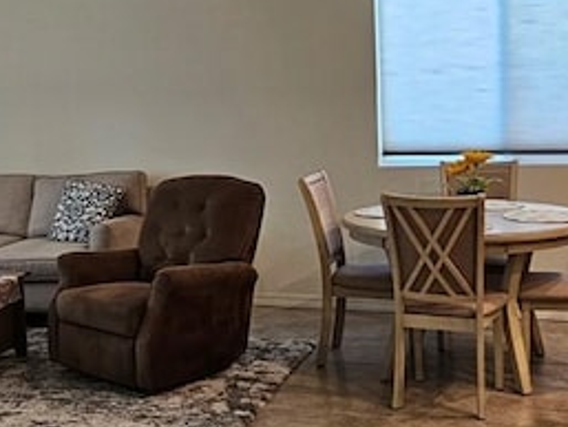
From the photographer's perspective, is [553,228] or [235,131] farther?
[235,131]

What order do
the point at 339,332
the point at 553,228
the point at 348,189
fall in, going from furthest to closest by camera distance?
the point at 348,189
the point at 339,332
the point at 553,228

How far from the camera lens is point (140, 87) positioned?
5.93 meters

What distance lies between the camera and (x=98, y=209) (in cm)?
554

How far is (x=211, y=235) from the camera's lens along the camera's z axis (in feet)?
14.9

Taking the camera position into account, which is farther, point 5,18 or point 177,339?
point 5,18

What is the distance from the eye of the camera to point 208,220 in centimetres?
458

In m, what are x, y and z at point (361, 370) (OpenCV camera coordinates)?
(0.36, 0.73, 4.43)

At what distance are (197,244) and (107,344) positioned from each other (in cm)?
74

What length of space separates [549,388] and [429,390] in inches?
20.4

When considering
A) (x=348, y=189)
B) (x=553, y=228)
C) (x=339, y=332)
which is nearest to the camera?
(x=553, y=228)

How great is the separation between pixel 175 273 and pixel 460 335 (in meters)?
1.69

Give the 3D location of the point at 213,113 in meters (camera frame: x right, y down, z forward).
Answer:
(-0.45, -0.63, 5.79)

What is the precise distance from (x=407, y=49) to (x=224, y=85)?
1147 millimetres

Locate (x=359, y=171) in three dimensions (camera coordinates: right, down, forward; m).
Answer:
(0.44, -0.26, 5.56)

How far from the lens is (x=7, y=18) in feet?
20.2

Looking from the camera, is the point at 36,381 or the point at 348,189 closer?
the point at 36,381

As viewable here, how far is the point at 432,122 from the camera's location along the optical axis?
18.0ft

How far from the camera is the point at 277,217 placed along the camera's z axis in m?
5.75

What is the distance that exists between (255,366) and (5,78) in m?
3.03

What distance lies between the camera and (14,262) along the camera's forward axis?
17.0 ft

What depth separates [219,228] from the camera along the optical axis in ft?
14.8

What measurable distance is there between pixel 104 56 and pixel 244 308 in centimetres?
236
